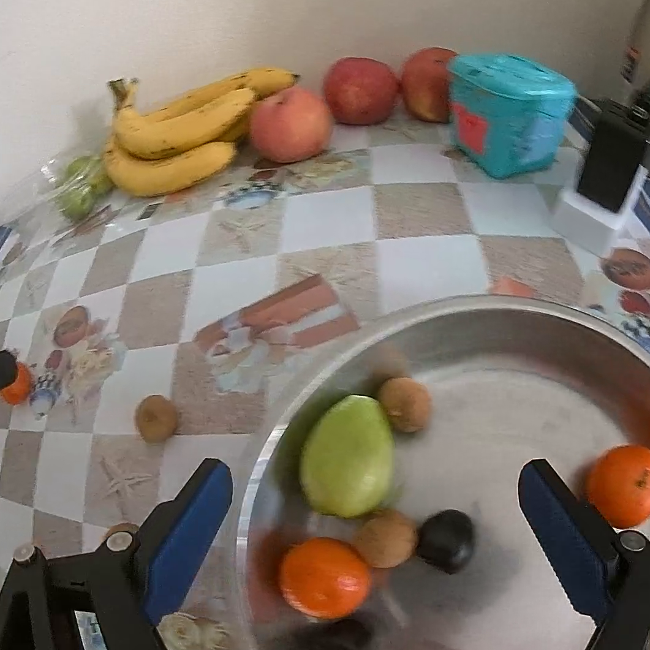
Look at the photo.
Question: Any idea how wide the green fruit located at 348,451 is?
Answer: Something like 1.5 in.

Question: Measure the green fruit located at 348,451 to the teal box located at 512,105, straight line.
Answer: 9.5 in

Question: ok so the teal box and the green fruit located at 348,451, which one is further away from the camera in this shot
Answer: The teal box is further.

